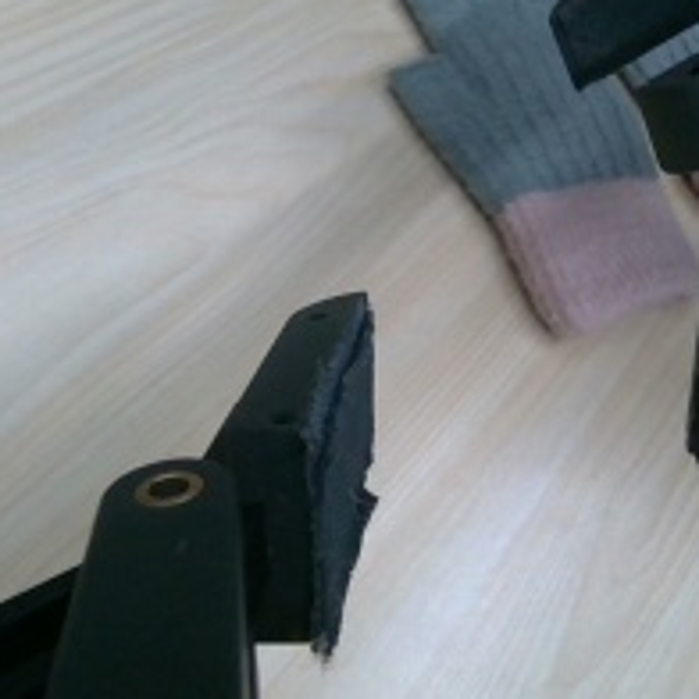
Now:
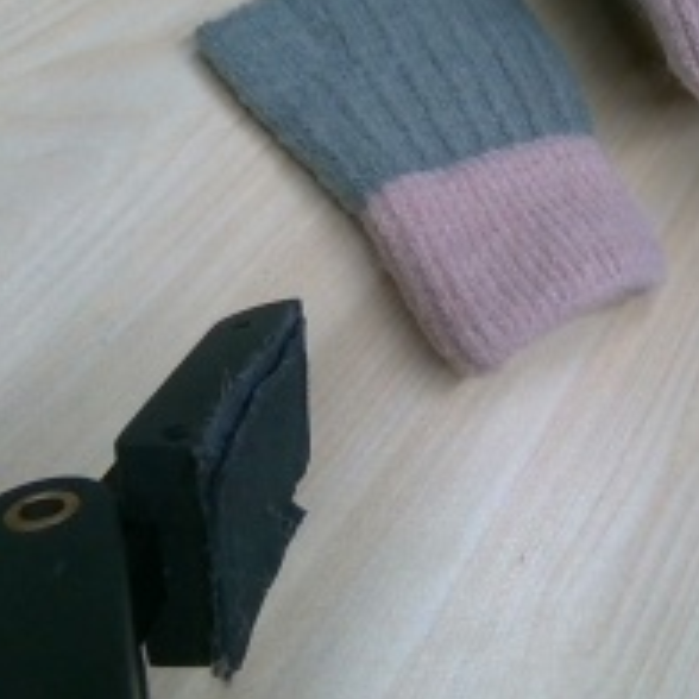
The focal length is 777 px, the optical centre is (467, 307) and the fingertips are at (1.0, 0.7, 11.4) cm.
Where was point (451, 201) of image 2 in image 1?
[561, 214]
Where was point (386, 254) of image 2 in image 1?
[514, 247]
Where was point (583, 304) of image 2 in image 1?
[648, 299]
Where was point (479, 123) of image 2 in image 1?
[580, 161]
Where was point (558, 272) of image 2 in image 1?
[633, 273]
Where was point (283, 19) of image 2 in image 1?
[448, 70]
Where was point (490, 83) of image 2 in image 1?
[587, 134]
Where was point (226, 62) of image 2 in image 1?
[409, 97]
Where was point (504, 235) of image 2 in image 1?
[597, 243]
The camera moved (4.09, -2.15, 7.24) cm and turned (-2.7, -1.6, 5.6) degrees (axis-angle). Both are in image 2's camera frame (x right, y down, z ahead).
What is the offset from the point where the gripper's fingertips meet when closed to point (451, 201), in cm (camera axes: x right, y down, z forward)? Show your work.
In image 1: (561, 214)
Lens distortion: small
Corrected for the turn = (561, 214) rotated by (2.7, 1.6, -5.6) degrees = (572, 166)
Parallax in x = 572 - 451 = 121 px
Pixels from centre = 572 - 467 = 105 px
Depth = (focal length * move right - pixels from centre * move ahead) / parallax = (777 * 4.09 - 105 * 7.24) / 121 = (3177.93 - 760.2) / 121 = 2417.73 / 121 = 20.0 cm
Right of the camera = (x - centre x) * depth / focal length = (451 - 467) * 20.0 / 777 = -0.4 cm
Down from the camera = (y - centre y) * depth / focal length = (201 - 307) * 20.0 / 777 = -2.7 cm
From the fingertips = (right, down, depth) - fingertips = (-0.4, -2.7, 20.0) - (1.0, 0.7, 11.4) = (-1.4, -3.4, 8.6) cm
Would closing now pinch that exact spot? no
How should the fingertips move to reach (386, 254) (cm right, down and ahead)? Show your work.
In image 1: (514, 247)
Lens distortion: small
Corrected for the turn = (514, 247) rotated by (2.7, 1.6, -5.6) degrees = (528, 204)
Parallax in x = 528 - 386 = 142 px
Pixels from centre = 528 - 467 = 61 px
Depth = (focal length * move right - pixels from centre * move ahead) / parallax = (777 * 4.09 - 61 * 7.24) / 142 = (3177.93 - 441.64) / 142 = 2736.29 / 142 = 19.3 cm
Right of the camera = (x - centre x) * depth / focal length = (386 - 467) * 19.3 / 777 = -2.0 cm
Down from the camera = (y - centre y) * depth / focal length = (254 - 307) * 19.3 / 777 = -1.3 cm
From the fingertips = (right, down, depth) - fingertips = (-2.0, -1.3, 19.3) - (1.0, 0.7, 11.4) = (-3.0, -2.0, 7.9) cm
Would closing now pinch that exact spot? no
